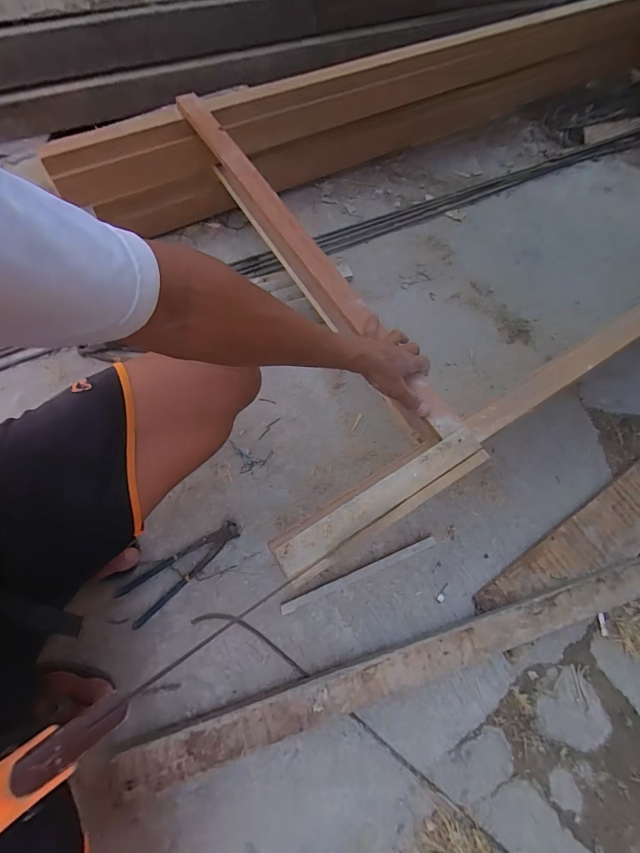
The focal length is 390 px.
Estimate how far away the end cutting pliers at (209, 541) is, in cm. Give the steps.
Opposite edges: (132, 628), (239, 529)
Actual size across the line of sight: about 25.4 cm
Apparent size = sqrt((239 - 132)^2 + (628 - 529)^2) = 146 px
Depth = focal length * actual size / apparent size = 390 * 25.4 / 146 = 67.8 cm
